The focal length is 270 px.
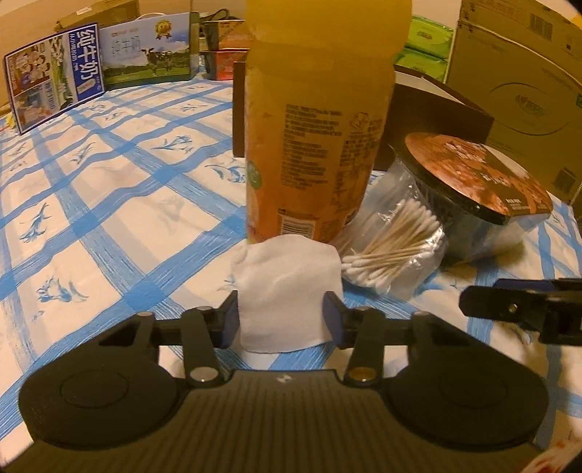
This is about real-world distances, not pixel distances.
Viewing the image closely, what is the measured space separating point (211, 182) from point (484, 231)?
0.262 metres

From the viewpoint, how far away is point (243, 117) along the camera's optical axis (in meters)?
0.289

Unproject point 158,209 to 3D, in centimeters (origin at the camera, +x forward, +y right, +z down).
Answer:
(24.0, -12.0, -2.0)

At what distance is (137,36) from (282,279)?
75.8cm

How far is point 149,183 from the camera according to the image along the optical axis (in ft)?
0.880

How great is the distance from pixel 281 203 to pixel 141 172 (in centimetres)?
21.3

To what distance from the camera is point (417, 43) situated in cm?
41.9

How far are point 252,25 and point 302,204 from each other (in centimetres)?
10.3

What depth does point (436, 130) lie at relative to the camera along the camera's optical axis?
27.6 centimetres

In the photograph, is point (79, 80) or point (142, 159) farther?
point (79, 80)

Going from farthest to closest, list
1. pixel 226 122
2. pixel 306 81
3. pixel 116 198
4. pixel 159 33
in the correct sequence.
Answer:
1. pixel 159 33
2. pixel 226 122
3. pixel 116 198
4. pixel 306 81

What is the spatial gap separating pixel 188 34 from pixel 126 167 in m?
0.496

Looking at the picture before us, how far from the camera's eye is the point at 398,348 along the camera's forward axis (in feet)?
0.531

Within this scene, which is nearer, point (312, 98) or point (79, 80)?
point (312, 98)

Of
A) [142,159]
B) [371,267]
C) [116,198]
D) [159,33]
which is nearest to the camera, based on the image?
[371,267]

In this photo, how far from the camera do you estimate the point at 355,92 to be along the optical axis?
112mm

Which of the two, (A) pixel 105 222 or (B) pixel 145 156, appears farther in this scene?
(B) pixel 145 156

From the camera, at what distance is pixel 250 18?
0.102 meters

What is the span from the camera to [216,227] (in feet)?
0.756

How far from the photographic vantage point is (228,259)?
0.682 ft

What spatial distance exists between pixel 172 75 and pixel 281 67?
0.675 metres

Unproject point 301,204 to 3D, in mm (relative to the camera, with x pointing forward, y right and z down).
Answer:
(155, 10, -15)

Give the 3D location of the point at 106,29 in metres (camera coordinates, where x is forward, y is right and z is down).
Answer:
(0.462, -0.481, -0.547)
